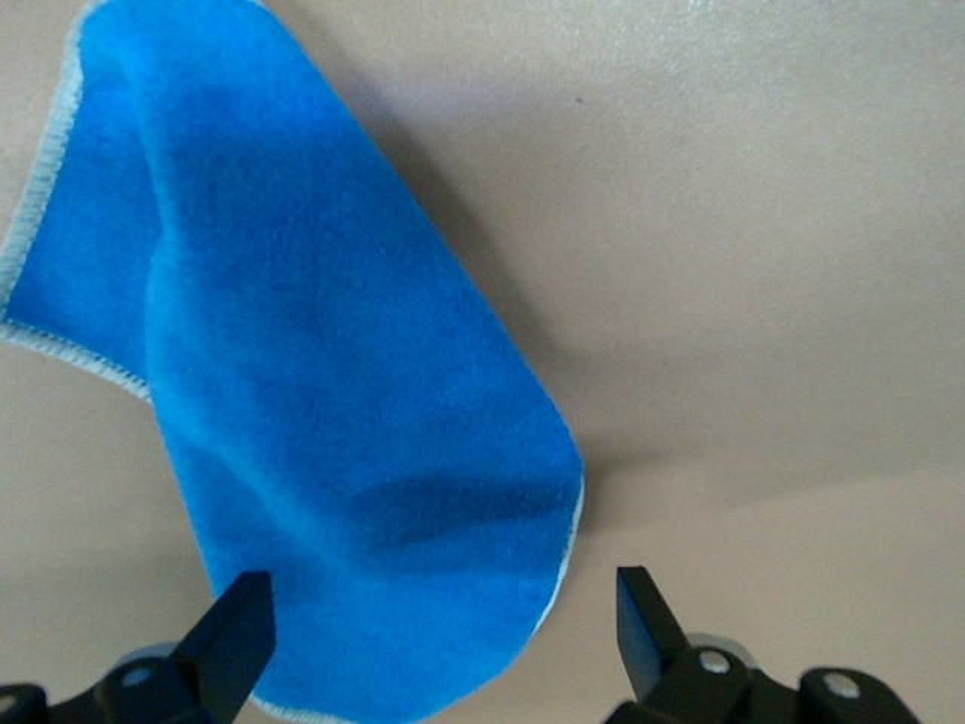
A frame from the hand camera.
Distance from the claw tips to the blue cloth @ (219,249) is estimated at 10.5 centimeters.
